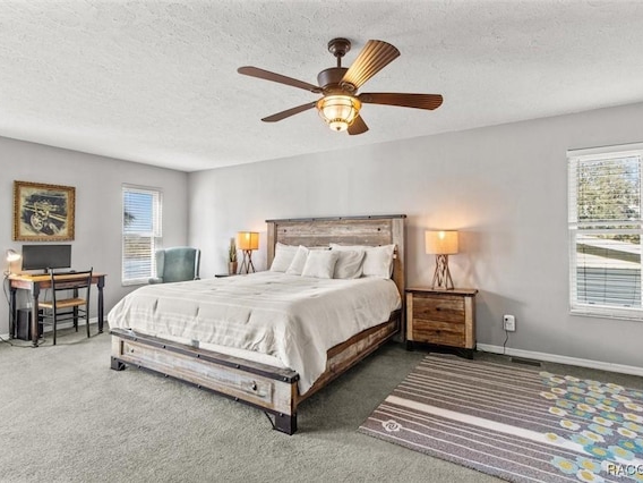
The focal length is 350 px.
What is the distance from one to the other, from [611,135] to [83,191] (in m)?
6.48

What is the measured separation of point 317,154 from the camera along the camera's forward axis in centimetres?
512

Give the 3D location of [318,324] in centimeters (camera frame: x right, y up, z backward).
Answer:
(-2, -61, -255)

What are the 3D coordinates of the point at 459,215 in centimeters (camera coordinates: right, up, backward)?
(161, 30, -408)

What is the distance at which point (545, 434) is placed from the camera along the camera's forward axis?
7.09 ft

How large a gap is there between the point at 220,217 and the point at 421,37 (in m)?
4.72

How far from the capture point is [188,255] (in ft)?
18.8

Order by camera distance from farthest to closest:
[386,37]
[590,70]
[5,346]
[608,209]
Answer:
[5,346]
[608,209]
[590,70]
[386,37]

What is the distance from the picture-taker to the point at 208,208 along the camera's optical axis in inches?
249

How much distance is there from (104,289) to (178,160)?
227 centimetres

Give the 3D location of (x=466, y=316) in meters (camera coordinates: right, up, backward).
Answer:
(1.50, -0.78, -3.59)

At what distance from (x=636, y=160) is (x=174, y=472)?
4474mm

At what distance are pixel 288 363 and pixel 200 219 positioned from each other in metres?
4.75

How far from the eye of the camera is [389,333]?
4012 millimetres

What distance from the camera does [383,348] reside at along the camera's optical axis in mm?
4029

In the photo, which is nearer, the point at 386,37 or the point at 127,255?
the point at 386,37

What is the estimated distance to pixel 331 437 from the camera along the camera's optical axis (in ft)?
7.24

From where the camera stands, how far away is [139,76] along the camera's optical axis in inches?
110

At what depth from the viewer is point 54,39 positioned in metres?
2.27

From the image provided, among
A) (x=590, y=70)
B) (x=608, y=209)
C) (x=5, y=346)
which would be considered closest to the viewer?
(x=590, y=70)

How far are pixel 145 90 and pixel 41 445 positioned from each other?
268 centimetres

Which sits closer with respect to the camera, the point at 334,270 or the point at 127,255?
the point at 334,270

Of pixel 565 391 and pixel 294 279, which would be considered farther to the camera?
pixel 294 279
